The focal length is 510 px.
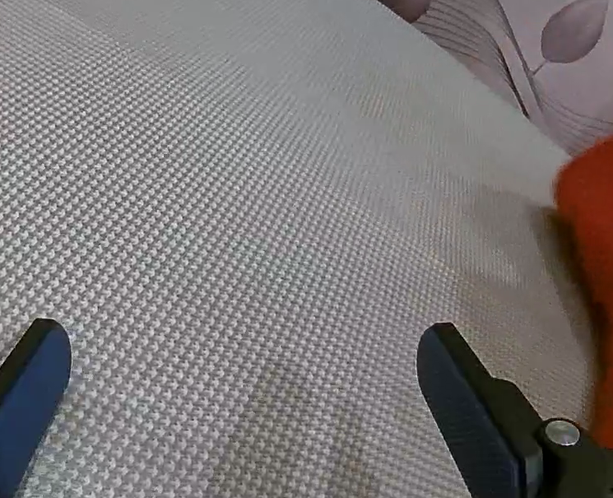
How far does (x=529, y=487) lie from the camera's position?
6.8 centimetres

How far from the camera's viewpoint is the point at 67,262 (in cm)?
13.1

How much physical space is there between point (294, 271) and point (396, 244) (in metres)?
0.059

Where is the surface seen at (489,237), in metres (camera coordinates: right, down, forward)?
(0.100, -0.004, 0.265)

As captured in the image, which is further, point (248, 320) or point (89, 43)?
point (89, 43)

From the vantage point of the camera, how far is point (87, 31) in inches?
7.50

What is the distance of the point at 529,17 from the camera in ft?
1.277

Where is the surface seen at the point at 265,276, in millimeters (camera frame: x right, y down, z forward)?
(-13, 9, 168)

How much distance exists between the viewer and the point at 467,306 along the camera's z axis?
0.717 feet

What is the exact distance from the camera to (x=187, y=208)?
0.545 feet

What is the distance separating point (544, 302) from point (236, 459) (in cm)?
20.1

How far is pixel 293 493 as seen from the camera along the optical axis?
12.9 cm

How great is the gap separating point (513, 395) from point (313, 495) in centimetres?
7.0

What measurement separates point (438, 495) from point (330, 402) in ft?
0.169

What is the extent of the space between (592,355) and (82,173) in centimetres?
27.7

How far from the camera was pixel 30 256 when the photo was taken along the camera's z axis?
126 mm

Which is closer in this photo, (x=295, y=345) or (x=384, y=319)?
(x=295, y=345)

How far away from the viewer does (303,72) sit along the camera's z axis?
26.3 cm

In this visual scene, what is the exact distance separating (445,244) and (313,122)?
8.6cm

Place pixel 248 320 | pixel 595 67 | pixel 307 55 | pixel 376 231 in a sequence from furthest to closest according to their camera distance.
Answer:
pixel 595 67, pixel 307 55, pixel 376 231, pixel 248 320

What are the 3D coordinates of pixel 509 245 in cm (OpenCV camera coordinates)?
(11.5, 0.1, 27.2)

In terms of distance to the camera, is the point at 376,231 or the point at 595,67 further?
the point at 595,67

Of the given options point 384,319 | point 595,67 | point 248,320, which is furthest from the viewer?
point 595,67
